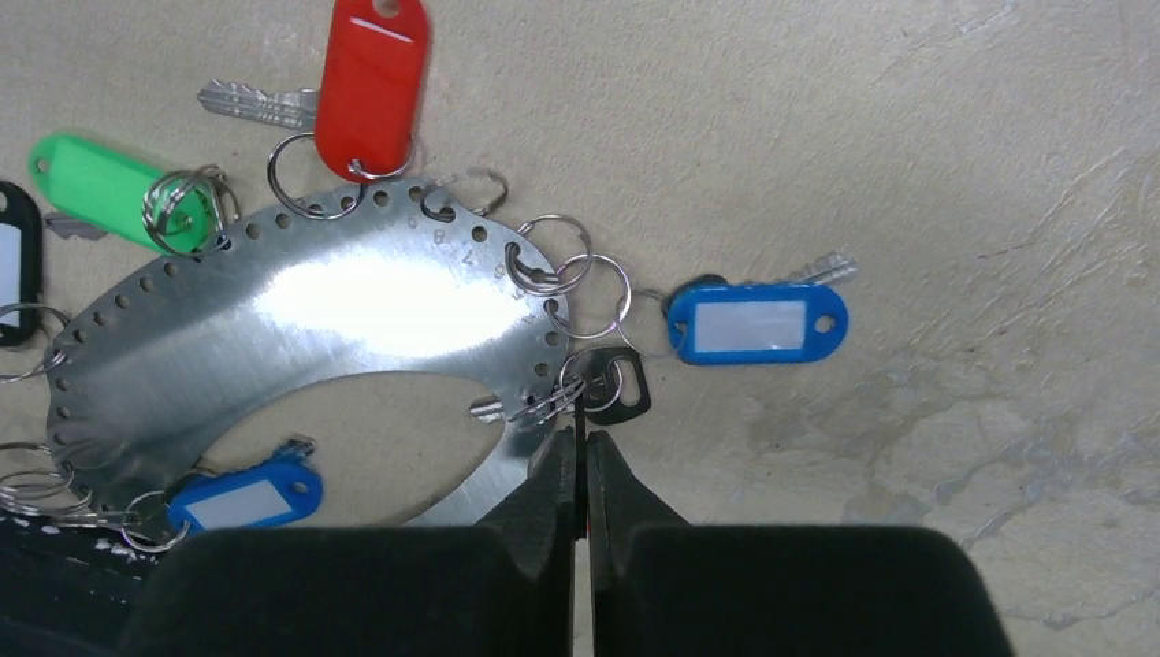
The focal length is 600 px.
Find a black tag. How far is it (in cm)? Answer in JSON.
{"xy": [598, 363], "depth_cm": 16.8}
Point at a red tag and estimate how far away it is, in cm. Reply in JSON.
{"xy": [376, 48], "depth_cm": 14.3}
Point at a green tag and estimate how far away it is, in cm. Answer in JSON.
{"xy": [90, 178], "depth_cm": 15.5}
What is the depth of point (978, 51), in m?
0.145
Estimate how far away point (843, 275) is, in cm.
16.0
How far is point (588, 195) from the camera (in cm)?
15.8
